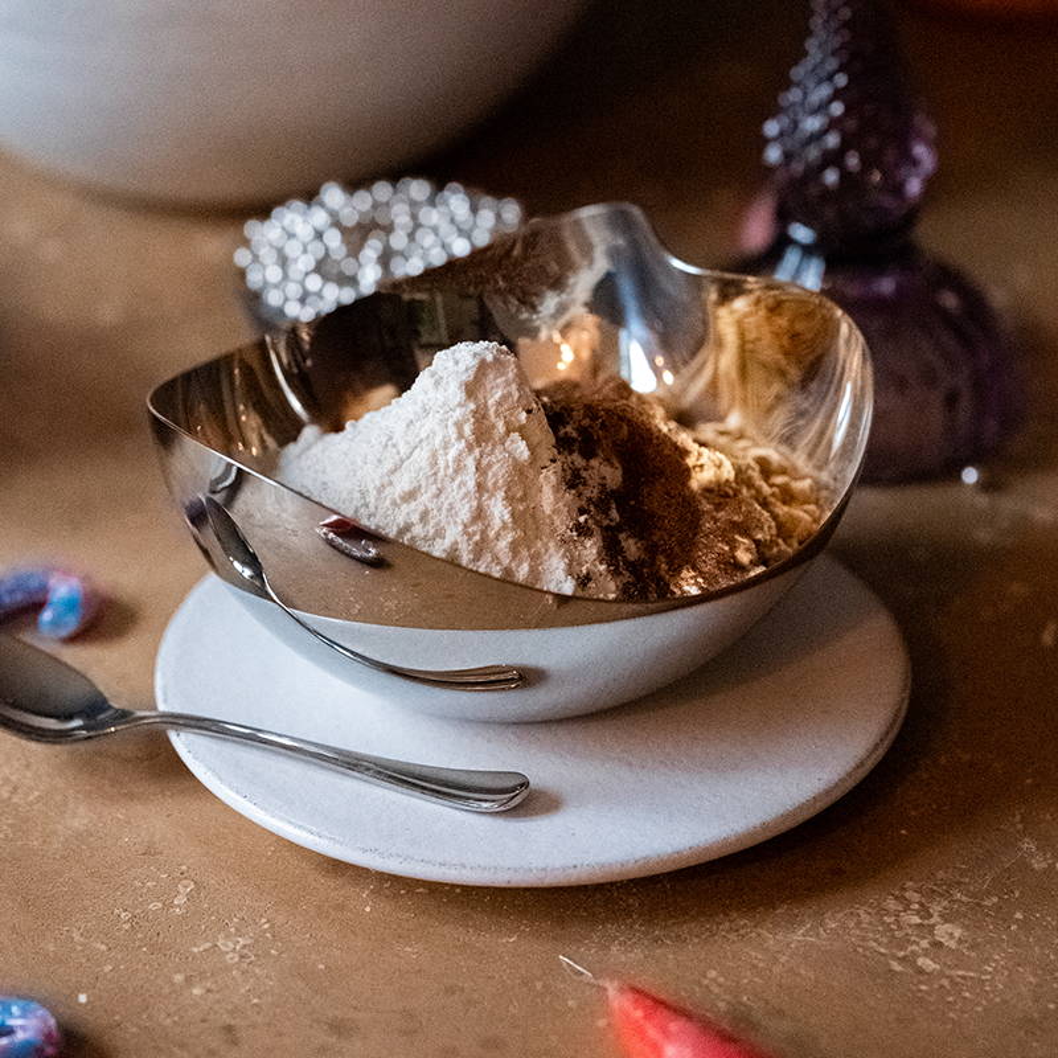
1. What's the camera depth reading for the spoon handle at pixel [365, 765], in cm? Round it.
approx. 50 cm
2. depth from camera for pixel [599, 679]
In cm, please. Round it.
approx. 50 cm
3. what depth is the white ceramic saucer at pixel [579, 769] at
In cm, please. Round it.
approx. 51 cm
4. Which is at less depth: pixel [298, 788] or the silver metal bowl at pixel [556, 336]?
pixel [298, 788]
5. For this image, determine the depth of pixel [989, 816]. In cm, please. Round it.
approx. 51 cm
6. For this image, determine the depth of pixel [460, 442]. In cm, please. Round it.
approx. 50 cm
